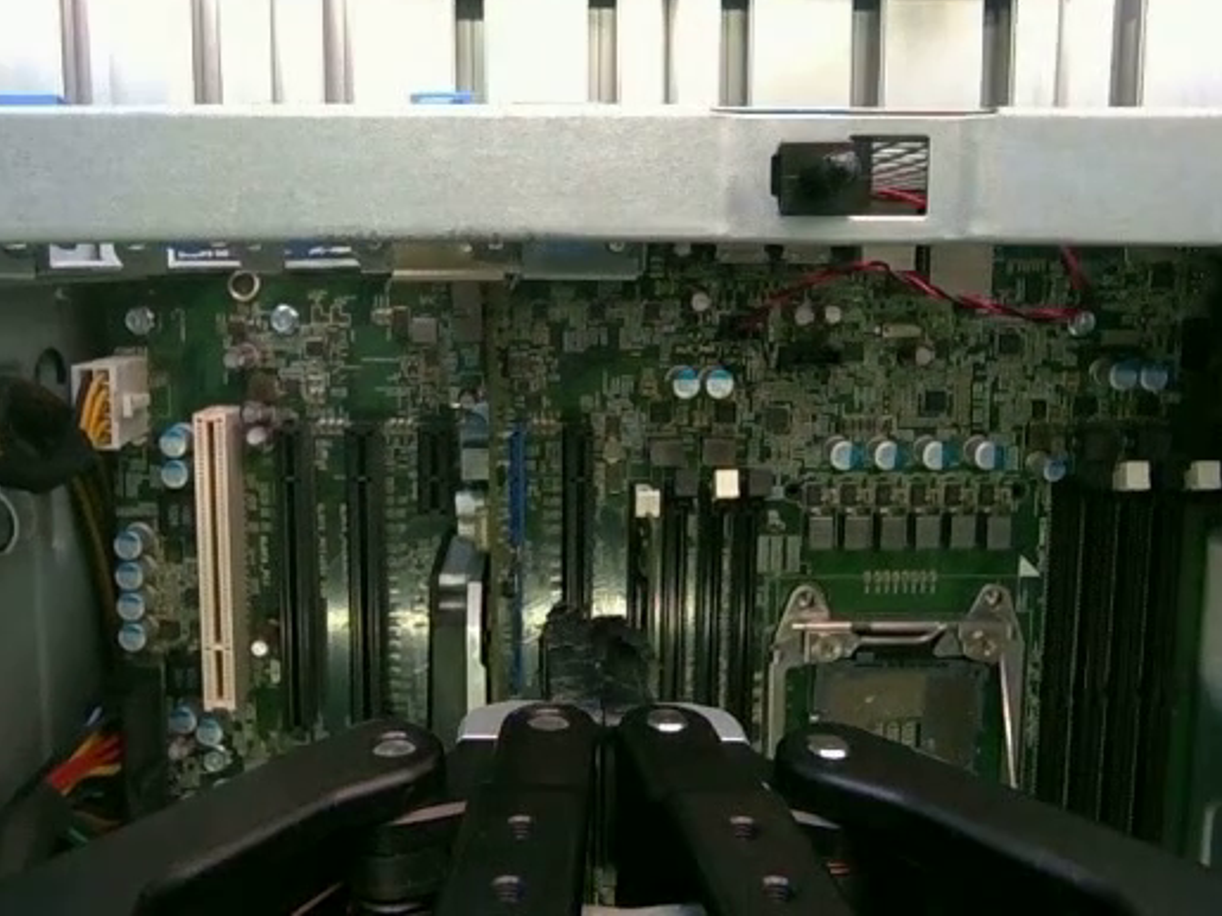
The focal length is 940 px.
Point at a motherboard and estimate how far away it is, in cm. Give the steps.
Location: (786, 466)
Edge pixels: (119, 521), (1051, 513)
Apparent size = sqrt((1051 - 119)^2 + (521 - 513)^2) = 932 px
Actual size: about 27.5 cm
Distance = focal length * actual size / apparent size = 940 * 27.5 / 932 = 27.7 cm
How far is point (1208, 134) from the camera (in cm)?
11.5
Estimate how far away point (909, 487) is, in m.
0.27
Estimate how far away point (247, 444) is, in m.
0.26
